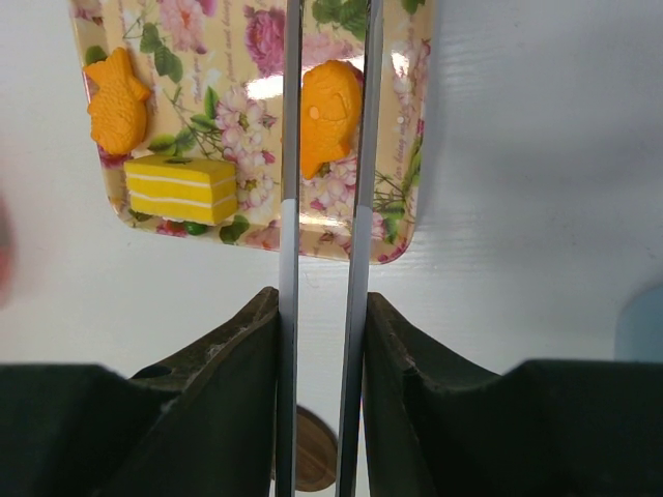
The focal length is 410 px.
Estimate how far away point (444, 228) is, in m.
0.225
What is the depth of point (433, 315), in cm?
24.7
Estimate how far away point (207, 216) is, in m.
0.242
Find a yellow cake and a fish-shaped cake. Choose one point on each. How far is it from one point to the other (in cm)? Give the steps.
Yellow cake: pixel (182, 188), depth ≈ 24.0 cm
Fish-shaped cake: pixel (118, 111), depth ≈ 24.8 cm
Difference in the image plane ≈ 6.5 cm
Depth difference = 24.8 - 24.0 = 0.8 cm
Total distance = sqrt(difference in the image plane^2 + depth difference^2) = sqrt(6.5^2 + 0.8^2) = 6.5 cm
